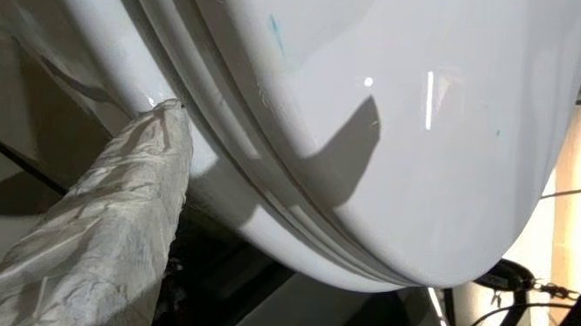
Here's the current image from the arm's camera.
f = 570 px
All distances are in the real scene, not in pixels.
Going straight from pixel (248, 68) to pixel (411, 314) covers 0.567 m.
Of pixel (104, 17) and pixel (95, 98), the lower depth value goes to pixel (104, 17).
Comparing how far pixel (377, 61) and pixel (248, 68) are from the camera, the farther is pixel (377, 61).
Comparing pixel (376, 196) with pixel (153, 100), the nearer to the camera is pixel (153, 100).
